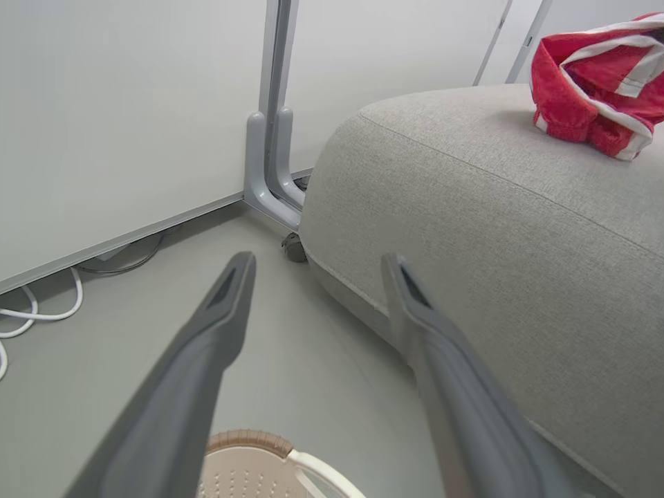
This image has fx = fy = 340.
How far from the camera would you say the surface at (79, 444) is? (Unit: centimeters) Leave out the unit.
37.2
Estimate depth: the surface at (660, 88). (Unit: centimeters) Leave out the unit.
31.9
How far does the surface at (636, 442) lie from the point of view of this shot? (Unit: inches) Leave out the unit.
11.7
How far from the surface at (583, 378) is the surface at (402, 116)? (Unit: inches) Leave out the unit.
13.0
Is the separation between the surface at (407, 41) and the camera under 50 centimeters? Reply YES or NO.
NO
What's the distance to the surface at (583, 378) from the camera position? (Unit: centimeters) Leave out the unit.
30.9
